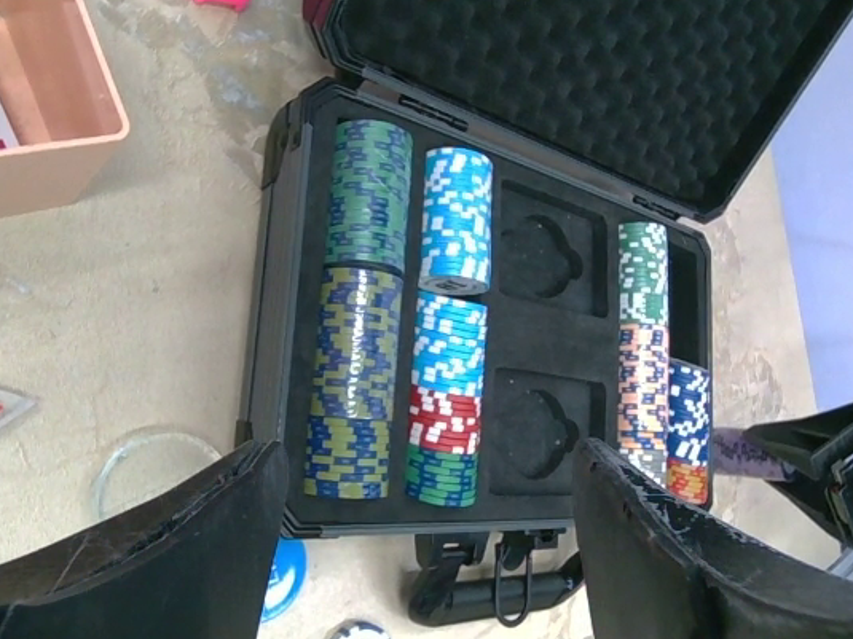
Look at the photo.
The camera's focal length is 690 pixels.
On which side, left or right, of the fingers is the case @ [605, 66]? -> right
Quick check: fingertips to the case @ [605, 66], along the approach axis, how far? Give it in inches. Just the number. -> 12.4
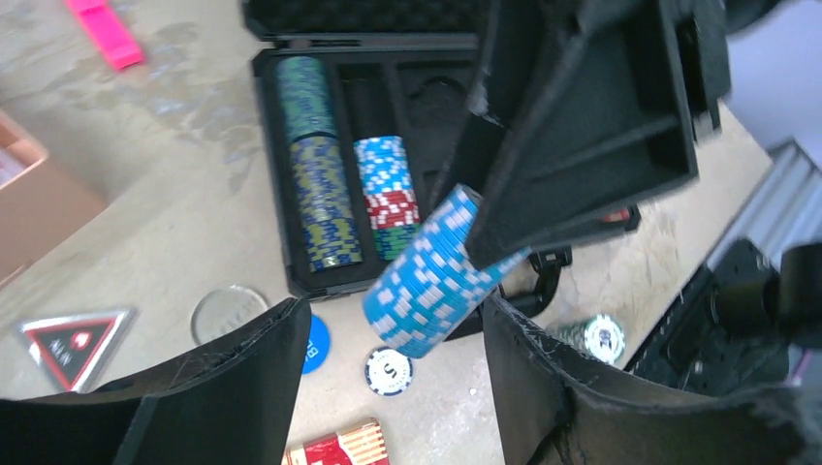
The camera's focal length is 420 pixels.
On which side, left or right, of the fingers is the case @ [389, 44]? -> left
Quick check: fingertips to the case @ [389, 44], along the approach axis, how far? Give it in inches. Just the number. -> 11.8
